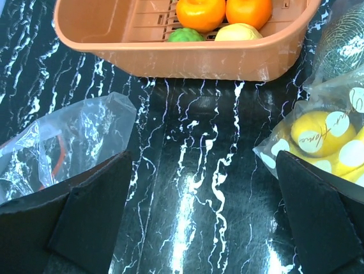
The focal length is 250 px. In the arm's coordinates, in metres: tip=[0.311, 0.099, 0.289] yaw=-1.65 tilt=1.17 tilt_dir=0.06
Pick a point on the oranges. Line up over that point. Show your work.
Oranges: pixel (201, 9)
Spot straight below the gripper: (257, 179)
Gap right in the image: about -0.065 m
Gap up in the image: about 0.268 m
Image right, in the arm's axes = (cos(yaw), sin(yaw)) = (cos(-1.65), sin(-1.65)) = (-0.079, -0.997)
Image up, in the arm's axes = (-sin(yaw), cos(yaw)) = (0.997, -0.079)
Move = gap right * image right + gap up * image up = -0.065 * (-0.079, -0.997) + 0.268 * (0.997, -0.079) = (0.272, 0.044) m
New position = tip + move = (0.311, 0.099) + (0.272, 0.044) = (0.583, 0.143) m
Length of the move = sqrt(0.272^2 + 0.044^2) = 0.276 m
Already lined up (within 0.02 m)? 0.276 >= 0.02, so no
